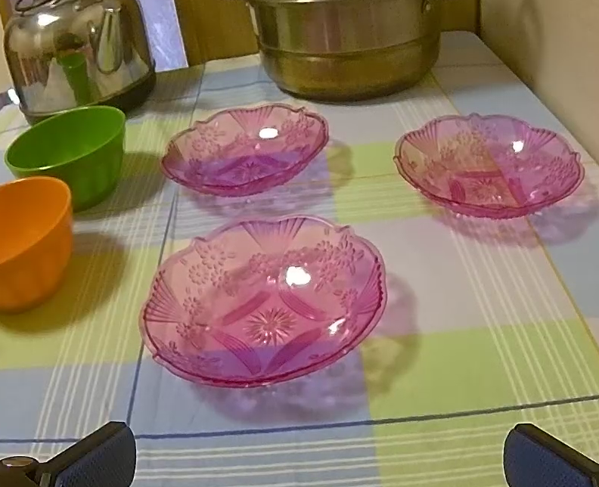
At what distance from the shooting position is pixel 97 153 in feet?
1.928

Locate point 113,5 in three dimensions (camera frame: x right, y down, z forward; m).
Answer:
(-0.272, -0.352, 0.748)

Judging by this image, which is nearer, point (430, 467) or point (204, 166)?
point (430, 467)

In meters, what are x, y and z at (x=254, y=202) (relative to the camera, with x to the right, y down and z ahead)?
(-0.047, -0.043, 0.590)

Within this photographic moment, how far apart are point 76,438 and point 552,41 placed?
0.698 metres

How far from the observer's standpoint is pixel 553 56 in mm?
658

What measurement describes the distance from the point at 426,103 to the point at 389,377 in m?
0.451

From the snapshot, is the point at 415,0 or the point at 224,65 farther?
the point at 224,65

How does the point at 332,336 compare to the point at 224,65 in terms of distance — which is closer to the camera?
the point at 332,336

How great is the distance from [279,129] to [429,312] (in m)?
0.328

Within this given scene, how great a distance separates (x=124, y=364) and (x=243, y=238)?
14.6 centimetres

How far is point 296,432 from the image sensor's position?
362 mm

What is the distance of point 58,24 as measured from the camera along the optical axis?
724 mm

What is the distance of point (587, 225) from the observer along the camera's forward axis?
19.16 inches

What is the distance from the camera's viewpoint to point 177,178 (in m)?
0.579

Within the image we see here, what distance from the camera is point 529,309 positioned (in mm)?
418

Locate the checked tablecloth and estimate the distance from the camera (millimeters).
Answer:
(473, 428), 343 millimeters

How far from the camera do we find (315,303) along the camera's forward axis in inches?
17.90
